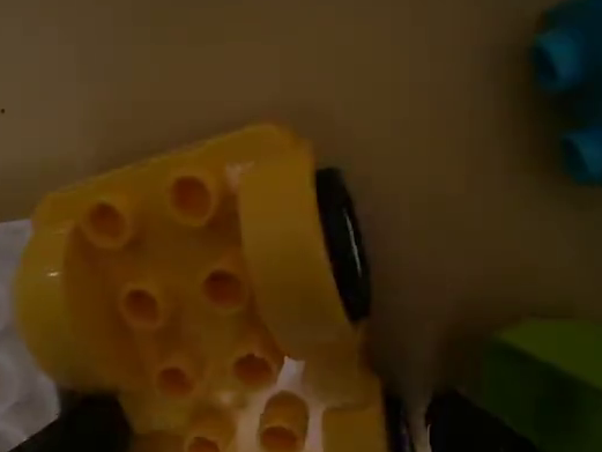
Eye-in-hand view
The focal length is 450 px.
- tool-frame up/down offset to the yellow wheeled block: 3 centimetres up.
- the yellow wheeled block distance from lens: 8 centimetres.
